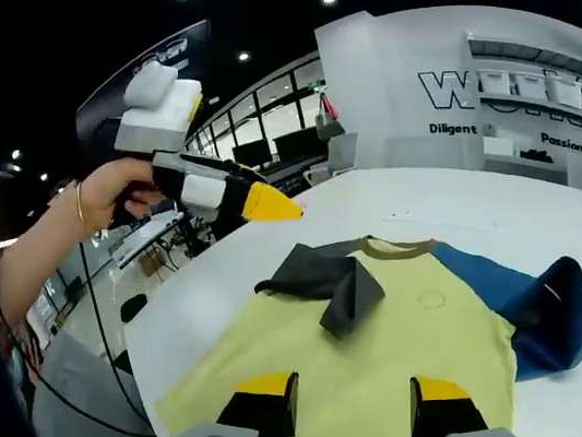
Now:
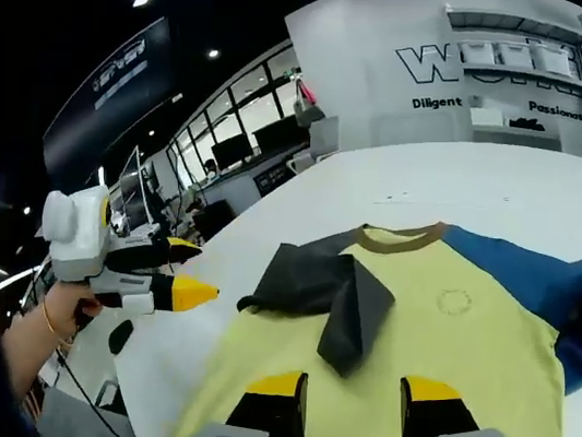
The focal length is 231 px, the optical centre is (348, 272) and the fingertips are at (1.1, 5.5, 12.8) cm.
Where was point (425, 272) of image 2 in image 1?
[412, 276]
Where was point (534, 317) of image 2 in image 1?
[495, 315]
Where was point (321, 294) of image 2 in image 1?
[326, 283]
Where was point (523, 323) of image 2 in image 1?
[486, 320]
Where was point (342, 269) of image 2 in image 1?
[346, 266]
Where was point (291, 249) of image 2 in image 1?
[305, 249]
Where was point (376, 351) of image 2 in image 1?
[365, 329]
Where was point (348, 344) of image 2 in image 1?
[345, 319]
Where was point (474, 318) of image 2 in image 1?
[446, 312]
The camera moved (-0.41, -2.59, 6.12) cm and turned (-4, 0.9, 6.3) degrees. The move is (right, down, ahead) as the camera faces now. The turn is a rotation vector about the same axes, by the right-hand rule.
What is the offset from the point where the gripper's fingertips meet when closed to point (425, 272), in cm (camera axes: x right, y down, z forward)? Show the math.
In image 1: (412, 276)
Lens distortion: small
Without the rotation = (412, 276) rotated by (4, -0.9, -6.3) degrees = (407, 253)
Disparity in y = 253 − 272 = -19 px
Pixels from centre = 253 − 272 = -19 px
Depth = (focal length × move down − pixels from centre × move ahead) / disparity = (231 × (-2.59) − (-19) × 6.12) / (-19) = (-598.29 − (-116.28)) / (-19) = -482.01 / (-19) = 25.4 cm
Right of the camera ≈ 8.7 cm
Down from the camera ≈ 0.0 cm
From the fingertips = (right, down, depth) − fingertips = (8.7, 0.0, 25.4) − (1.1, 5.5, 12.8) = (7.6, -5.5, 12.6) cm
Between the fingers? no
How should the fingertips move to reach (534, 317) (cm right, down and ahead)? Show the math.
In image 1: (495, 315)
Lens distortion: too large to triangulate
Estimated depth ≈ 15.7 cm
Right of the camera ≈ 16.9 cm
Down from the camera ≈ 4.1 cm
From the fingertips = (right, down, depth) − fingertips = (16.9, 4.1, 15.7) − (1.1, 5.5, 12.8) = (15.8, -1.4, 2.9) cm
Between the fingers? no
